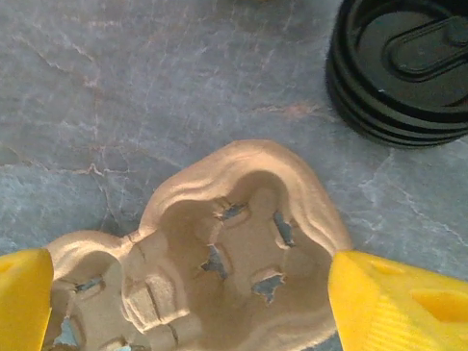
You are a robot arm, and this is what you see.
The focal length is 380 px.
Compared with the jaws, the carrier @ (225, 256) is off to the right.
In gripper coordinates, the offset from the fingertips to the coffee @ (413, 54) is 11.2cm right, 2.3cm up and 11.7cm forward.
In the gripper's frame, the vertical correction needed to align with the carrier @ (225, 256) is 10.5cm down.
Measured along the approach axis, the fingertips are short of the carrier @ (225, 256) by 10.9cm.
